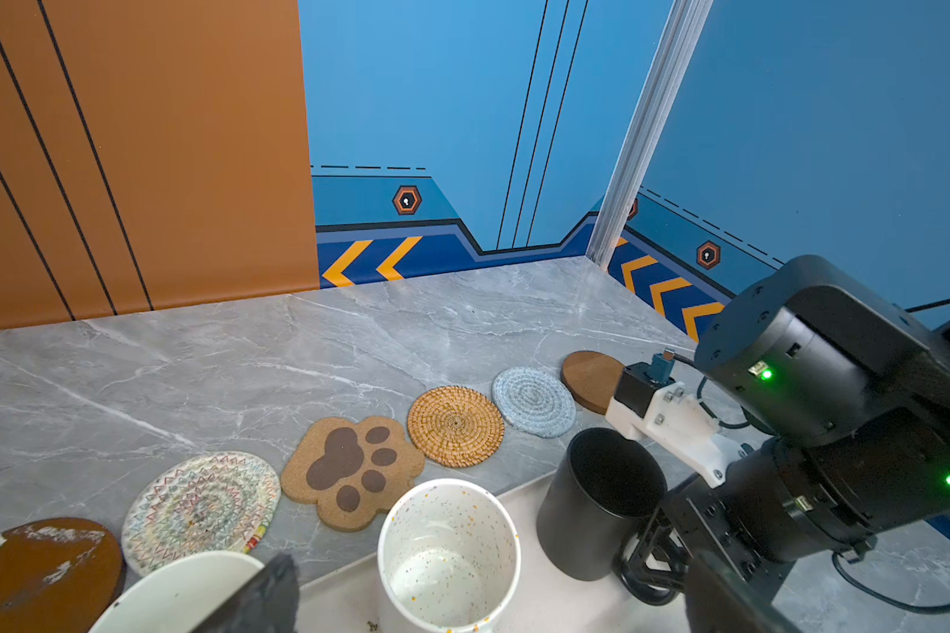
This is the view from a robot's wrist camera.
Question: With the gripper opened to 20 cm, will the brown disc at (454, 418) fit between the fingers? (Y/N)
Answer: Y

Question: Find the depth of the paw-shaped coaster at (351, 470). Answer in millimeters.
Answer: 374 mm

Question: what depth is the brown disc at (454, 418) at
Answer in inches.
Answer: 17.7 in

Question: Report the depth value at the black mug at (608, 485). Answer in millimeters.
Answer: 367 mm

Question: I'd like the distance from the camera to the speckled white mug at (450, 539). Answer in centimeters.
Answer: 32.3 cm

